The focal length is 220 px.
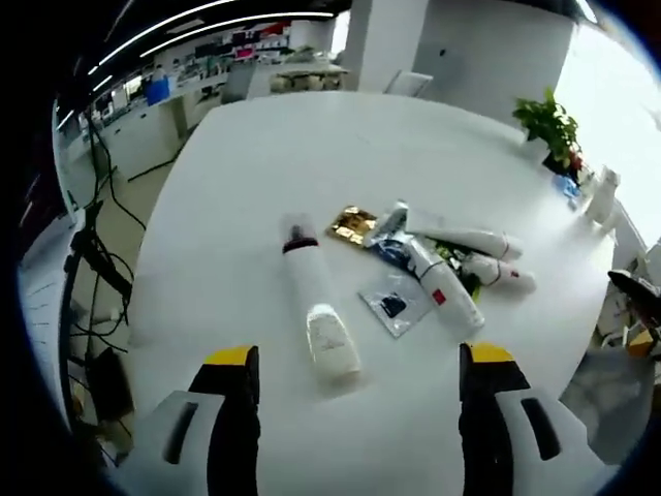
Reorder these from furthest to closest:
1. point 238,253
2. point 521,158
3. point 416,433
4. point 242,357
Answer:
1. point 521,158
2. point 238,253
3. point 416,433
4. point 242,357

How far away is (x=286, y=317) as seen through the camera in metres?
0.20

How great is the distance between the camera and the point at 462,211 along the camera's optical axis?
33.0 centimetres

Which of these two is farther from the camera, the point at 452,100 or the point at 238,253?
the point at 452,100

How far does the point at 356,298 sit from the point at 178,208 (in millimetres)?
314

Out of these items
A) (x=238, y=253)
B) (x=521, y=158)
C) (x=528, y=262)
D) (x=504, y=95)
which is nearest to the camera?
(x=238, y=253)

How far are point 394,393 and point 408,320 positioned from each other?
7.4cm

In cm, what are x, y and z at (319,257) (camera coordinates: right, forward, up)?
(-3.0, 19.9, -0.4)

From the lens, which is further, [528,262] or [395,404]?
[528,262]

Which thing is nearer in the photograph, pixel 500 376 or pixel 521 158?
pixel 500 376

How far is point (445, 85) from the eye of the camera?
2.12m

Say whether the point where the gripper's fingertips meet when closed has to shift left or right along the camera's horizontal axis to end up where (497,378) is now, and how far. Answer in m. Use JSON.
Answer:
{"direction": "right", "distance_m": 0.059}

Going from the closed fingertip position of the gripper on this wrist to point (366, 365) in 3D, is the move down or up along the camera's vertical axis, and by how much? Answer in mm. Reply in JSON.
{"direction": "down", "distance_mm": 50}

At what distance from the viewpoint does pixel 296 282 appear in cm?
18.2

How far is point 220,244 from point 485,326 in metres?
0.34

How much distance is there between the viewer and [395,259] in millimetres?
249

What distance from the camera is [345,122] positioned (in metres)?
0.51

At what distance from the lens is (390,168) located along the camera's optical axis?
37.5 cm

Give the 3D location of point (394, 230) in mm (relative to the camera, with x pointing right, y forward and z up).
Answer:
(52, 275, 29)

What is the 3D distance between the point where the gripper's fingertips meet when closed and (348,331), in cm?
7.7

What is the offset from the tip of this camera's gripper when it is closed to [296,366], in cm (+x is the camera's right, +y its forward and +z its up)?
(-4.7, 4.7, -4.9)

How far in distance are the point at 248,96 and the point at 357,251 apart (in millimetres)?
2068

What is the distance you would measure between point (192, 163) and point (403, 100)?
892 mm

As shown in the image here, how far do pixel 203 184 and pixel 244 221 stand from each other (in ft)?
0.48

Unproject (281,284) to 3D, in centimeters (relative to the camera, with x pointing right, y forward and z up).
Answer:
(-7.4, 21.8, -3.2)

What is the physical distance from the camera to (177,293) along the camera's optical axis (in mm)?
188

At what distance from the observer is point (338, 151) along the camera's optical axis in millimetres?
396
